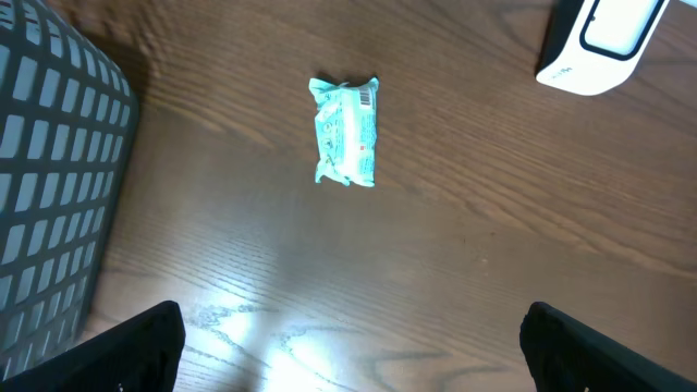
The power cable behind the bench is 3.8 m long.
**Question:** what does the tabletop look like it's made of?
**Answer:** Wood or wood-look laminate

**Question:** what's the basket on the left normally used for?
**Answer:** Holding or carrying items

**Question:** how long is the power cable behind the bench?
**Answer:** The power cable is 3.8 m long.

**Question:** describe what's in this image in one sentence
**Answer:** A small teal packet lies on a brown wood-grain surface, with a gray-blue plastic basket at the left, part of a white and black device at the top right, and two dark gripper fingers at the bottom.

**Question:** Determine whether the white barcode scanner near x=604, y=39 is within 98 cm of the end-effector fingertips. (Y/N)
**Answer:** Y

